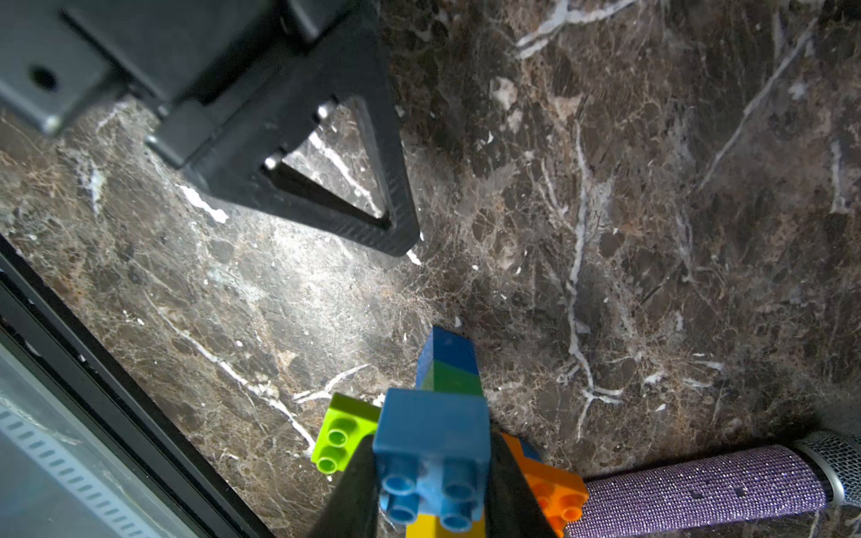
(1) 49 millimetres forward along the gripper axis — would that still leave it short of the glittery pink microphone at pixel (698, 485)?
Solution: Yep.
(2) Are my fingertips within 40 millimetres of the light blue brick at pixel (432, 447)?
Solution: Yep.
(3) If the end effector should aim straight at the glittery pink microphone at pixel (698, 485), what in-plane move is needed? A rough figure will do. Don't use digits.
Solution: Two hundred twelve millimetres right and one hundred fifty-four millimetres down.
